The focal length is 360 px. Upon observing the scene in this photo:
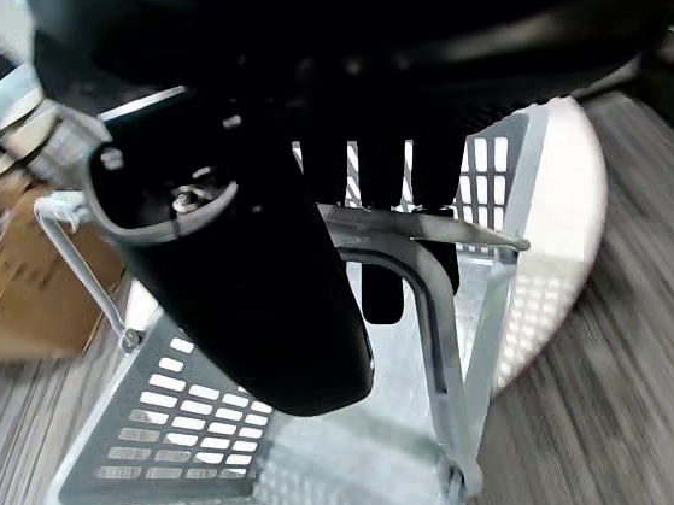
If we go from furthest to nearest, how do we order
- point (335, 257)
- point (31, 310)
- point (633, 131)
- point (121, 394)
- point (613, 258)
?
point (31, 310)
point (633, 131)
point (613, 258)
point (121, 394)
point (335, 257)

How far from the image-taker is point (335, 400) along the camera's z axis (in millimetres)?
86

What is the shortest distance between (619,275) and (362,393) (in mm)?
774

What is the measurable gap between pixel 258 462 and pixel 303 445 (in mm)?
56

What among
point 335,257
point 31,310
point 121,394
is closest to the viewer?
point 335,257

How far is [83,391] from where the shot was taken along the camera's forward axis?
3.679 ft

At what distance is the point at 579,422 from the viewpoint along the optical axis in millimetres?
573

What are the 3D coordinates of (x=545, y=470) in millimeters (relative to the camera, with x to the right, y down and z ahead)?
(329, 344, 562)

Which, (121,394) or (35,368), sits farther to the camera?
(35,368)

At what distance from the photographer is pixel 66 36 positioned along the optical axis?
4.8 centimetres

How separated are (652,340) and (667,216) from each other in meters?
0.260

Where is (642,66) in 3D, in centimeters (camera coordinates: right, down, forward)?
(67.9, -41.4, 78.3)

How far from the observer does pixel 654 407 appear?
536mm

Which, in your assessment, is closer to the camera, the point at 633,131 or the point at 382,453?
the point at 382,453

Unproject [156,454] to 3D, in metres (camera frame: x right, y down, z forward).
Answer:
(-0.151, 0.169, 0.310)

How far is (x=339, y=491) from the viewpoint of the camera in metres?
0.349

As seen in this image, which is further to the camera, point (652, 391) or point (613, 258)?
point (613, 258)

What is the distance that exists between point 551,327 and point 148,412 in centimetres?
36.6

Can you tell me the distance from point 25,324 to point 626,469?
1479 mm

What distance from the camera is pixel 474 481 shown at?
7.29 inches

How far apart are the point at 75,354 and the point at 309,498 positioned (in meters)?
1.199

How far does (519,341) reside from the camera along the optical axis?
0.350m

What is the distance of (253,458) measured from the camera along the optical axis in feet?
1.315
